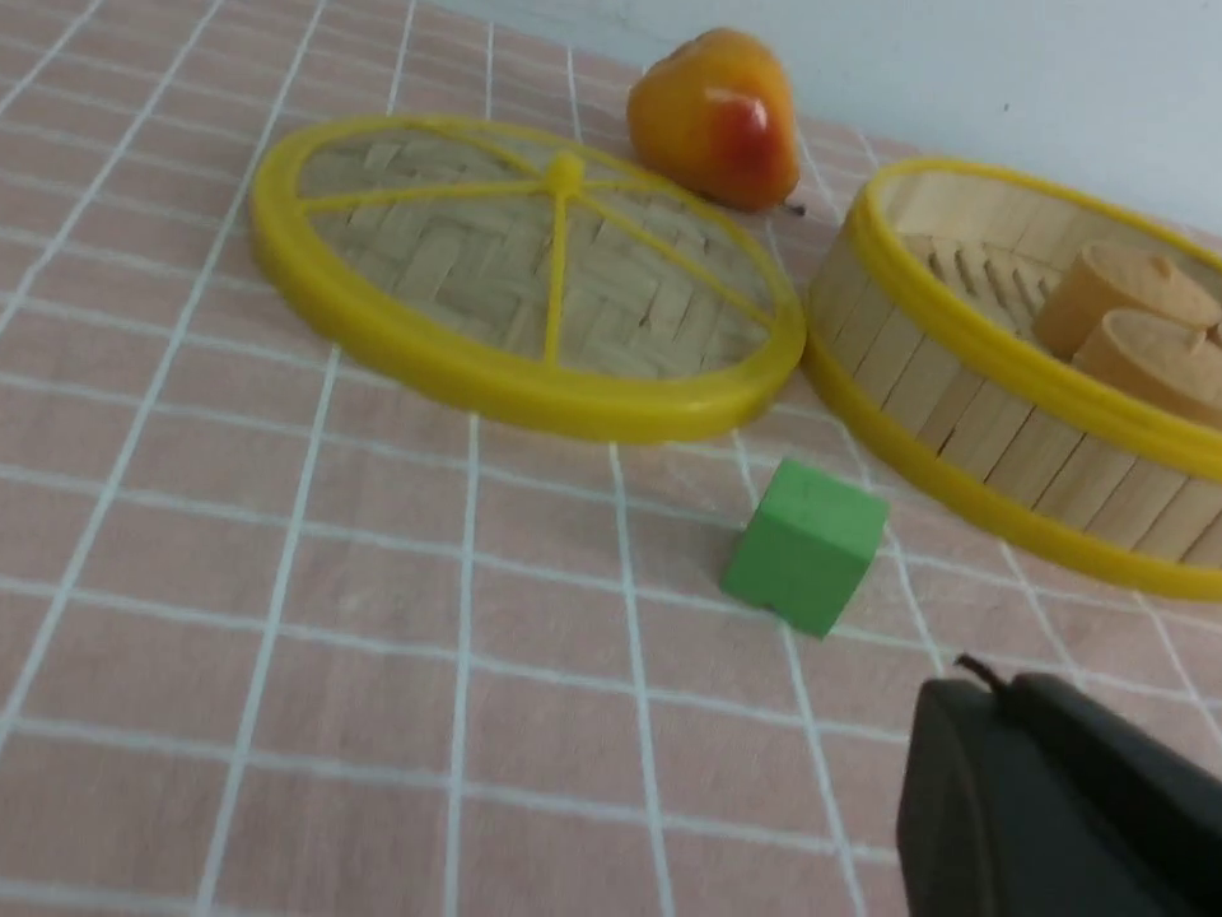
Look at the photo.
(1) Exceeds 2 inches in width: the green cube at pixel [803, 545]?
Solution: no
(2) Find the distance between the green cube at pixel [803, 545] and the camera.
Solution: 12.9 inches
